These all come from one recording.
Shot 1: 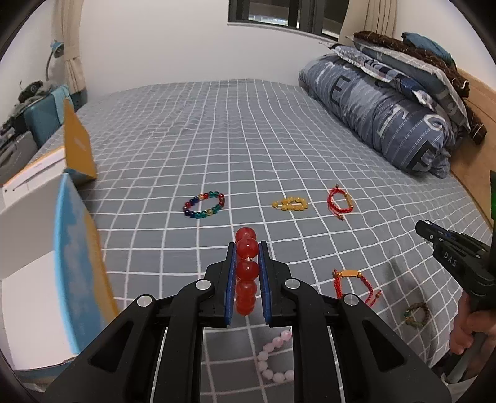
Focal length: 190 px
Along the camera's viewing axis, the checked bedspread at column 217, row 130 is 56.7 cm out.
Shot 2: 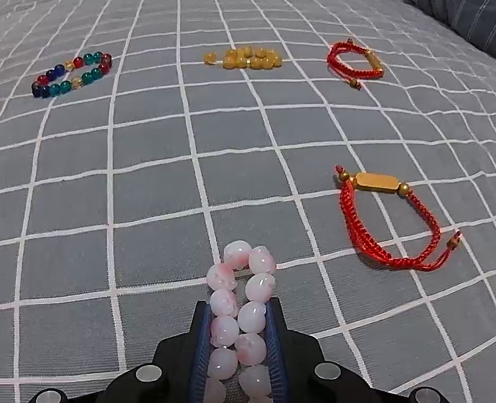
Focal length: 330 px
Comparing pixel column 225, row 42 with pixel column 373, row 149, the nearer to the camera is pixel column 373, row 149.
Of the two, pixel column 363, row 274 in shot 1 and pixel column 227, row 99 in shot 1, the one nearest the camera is pixel column 363, row 274 in shot 1.
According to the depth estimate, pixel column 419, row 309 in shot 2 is 14.3 cm from the camera.
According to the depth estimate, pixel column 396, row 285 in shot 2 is 15.1 cm from the camera.
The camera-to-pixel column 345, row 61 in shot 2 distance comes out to 28.4 cm.
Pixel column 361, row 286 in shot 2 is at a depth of 15.0 cm.
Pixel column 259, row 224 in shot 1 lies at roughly 29.0 cm from the camera.
